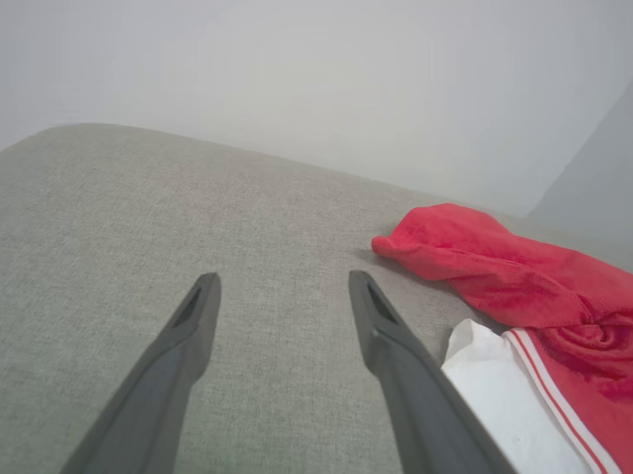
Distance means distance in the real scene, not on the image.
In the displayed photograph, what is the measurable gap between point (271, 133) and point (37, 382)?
20.64 inches

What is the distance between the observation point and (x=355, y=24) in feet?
1.625

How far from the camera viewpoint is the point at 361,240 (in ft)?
0.962

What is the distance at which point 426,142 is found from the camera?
63.5 centimetres

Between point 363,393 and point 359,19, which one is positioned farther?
point 359,19

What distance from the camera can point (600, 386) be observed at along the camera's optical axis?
23.5 cm

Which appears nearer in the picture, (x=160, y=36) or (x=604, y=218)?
(x=160, y=36)

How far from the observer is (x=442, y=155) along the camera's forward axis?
2.153 feet

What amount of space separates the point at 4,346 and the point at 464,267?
29.8 cm

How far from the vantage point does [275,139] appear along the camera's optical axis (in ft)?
1.994

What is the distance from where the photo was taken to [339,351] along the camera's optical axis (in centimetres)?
20.9

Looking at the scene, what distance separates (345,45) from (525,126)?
1.236 feet

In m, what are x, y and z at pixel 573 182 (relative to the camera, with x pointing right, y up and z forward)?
(0.510, 0.109, 0.671)

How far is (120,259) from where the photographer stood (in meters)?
0.218

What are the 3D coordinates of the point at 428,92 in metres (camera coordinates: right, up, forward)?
(0.194, 0.253, 0.574)

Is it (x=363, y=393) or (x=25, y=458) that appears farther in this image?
(x=363, y=393)

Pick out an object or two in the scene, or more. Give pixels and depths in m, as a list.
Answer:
- garment [561, 309]: 0.240 m

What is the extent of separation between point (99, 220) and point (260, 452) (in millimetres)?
204
